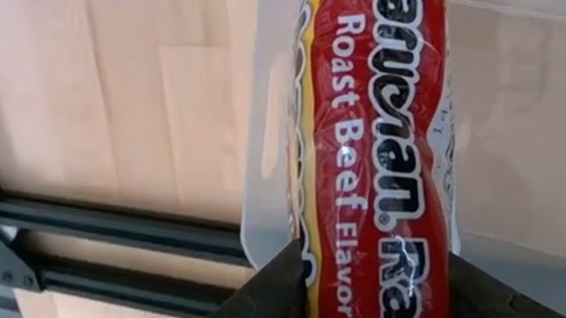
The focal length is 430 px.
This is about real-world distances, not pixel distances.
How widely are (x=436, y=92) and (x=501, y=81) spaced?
152 millimetres

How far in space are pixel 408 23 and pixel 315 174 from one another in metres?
0.033

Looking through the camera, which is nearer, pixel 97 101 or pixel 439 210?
pixel 439 210

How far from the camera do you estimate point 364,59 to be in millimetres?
80

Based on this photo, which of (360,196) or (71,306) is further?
(71,306)

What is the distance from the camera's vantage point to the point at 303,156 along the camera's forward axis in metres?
0.085

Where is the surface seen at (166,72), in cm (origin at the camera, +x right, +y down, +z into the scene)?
(-6.9, -5.2, 27.1)

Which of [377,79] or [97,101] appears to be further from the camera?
[97,101]

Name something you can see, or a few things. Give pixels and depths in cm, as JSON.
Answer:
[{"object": "red roast beef packet", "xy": [377, 144], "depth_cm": 7.7}]

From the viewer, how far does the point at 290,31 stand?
0.235 metres

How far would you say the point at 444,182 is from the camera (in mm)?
80

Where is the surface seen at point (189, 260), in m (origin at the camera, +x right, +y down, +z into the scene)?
(-0.063, 0.069, 0.298)

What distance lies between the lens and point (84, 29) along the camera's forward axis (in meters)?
0.282

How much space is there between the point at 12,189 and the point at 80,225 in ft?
0.254

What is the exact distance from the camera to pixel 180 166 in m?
0.290

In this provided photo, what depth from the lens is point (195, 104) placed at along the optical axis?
0.889ft

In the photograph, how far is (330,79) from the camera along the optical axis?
3.22 inches
